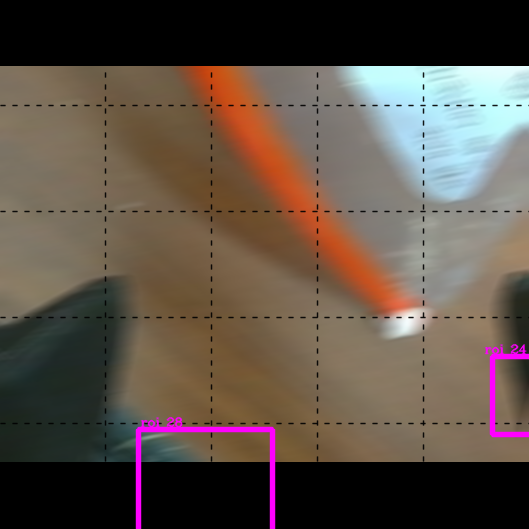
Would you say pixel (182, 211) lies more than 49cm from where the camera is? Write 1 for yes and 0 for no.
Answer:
0
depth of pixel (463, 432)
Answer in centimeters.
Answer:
32.4
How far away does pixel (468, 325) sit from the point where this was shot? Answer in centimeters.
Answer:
31.9
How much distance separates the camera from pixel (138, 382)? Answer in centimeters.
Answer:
30.4
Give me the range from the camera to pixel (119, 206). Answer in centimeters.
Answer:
29.4
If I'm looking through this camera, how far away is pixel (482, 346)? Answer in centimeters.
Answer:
32.1
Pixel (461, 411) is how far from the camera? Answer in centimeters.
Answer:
32.3
